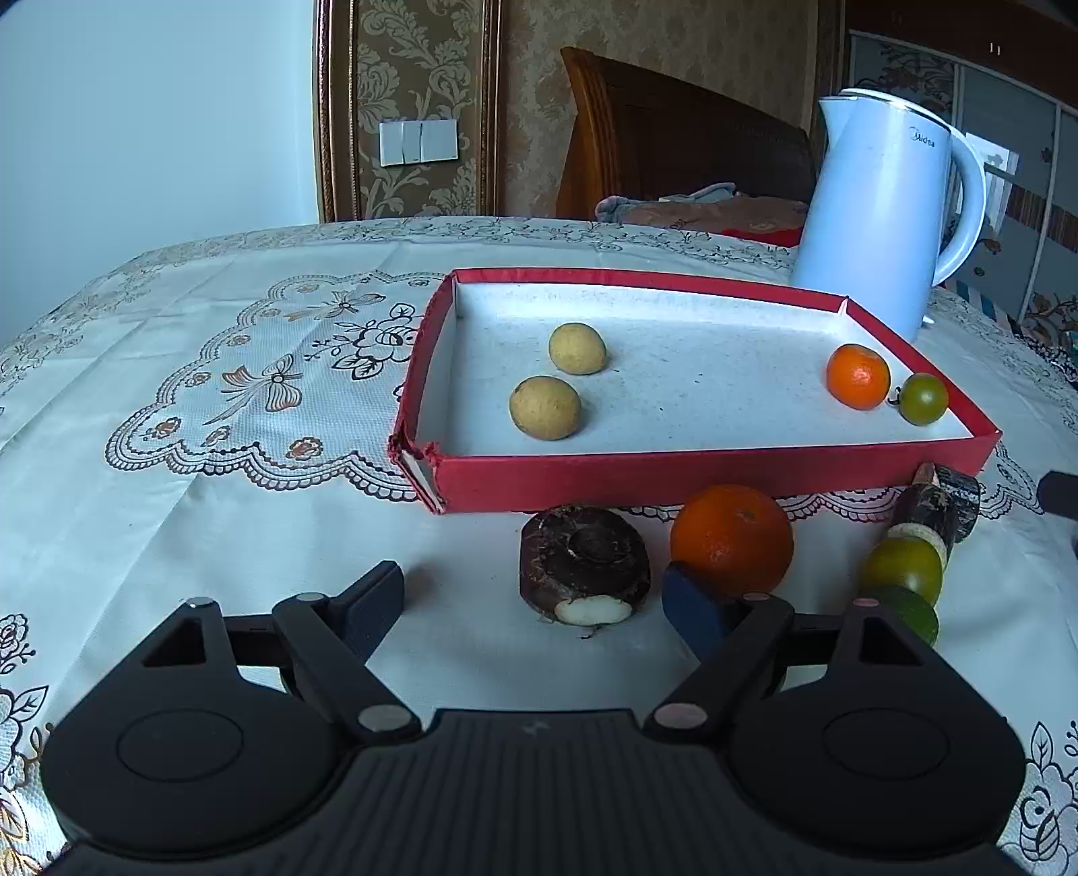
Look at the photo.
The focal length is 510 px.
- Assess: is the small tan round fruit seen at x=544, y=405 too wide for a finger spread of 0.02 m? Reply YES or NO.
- YES.
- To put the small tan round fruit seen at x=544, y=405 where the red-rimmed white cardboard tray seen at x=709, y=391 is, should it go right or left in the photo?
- Right.
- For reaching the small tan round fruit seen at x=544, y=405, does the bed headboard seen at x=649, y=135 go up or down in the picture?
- Down.
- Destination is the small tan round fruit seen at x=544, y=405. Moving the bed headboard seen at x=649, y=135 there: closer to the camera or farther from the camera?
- Closer.
